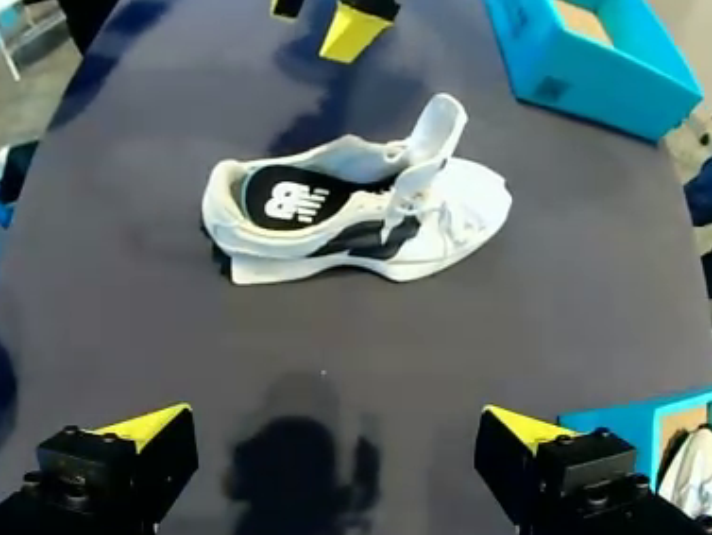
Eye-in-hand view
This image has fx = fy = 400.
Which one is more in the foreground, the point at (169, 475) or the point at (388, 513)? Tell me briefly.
The point at (169, 475) is closer.
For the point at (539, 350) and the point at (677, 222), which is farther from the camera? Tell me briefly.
That would be the point at (677, 222).
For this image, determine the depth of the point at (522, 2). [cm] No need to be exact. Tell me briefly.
It's 44cm away.
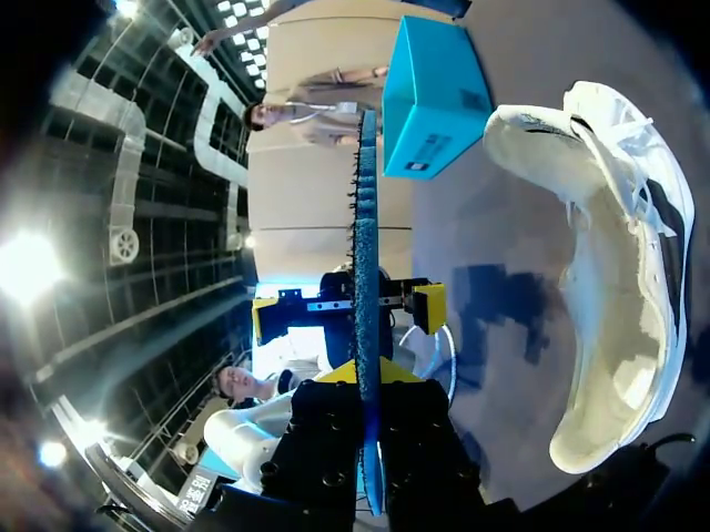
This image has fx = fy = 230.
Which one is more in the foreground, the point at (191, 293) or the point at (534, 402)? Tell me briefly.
The point at (534, 402) is closer.
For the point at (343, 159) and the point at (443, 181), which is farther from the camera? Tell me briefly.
That would be the point at (343, 159).
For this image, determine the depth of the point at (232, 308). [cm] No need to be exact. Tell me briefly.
It's 543cm away.
